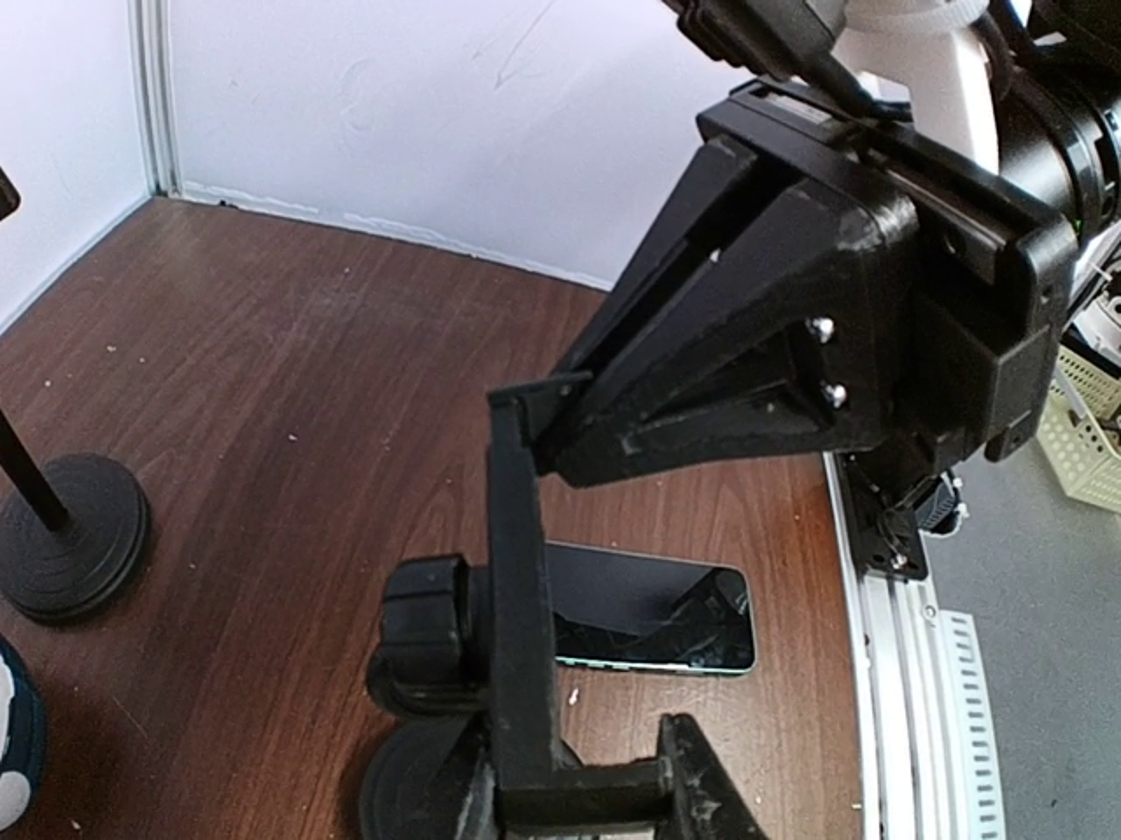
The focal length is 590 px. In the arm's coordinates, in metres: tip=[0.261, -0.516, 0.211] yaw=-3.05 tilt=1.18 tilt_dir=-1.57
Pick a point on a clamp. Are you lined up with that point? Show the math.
Clamp: pixel (515, 613)
Where the gripper would land if lowered straight down: (492, 829)
Gap right in the picture ≈ -0.015 m (as if seen from straight overhead; perspective puts the point's pixel right of the landing spot)
Gap up in the picture ≈ 0.014 m
Picture right, in the arm's axes = (cos(yaw), sin(yaw)) = (cos(-3.05), sin(-3.05)) = (-0.996, -0.091)
Picture up, in the arm's axes = (-sin(yaw), cos(yaw)) = (0.091, -0.996)
Move = gap right × picture right + gap up × picture up = -0.015 × (-0.996, -0.091) + 0.014 × (0.091, -0.996) = (0.016, -0.013) m
Target = tip + move = (0.261, -0.516) + (0.016, -0.013) = (0.277, -0.529) m
Distance to move = √(0.016² + (-0.013)²) = 0.021 m
Lined up (within 0.02 m)? 0.021 ≥ 0.02, so no
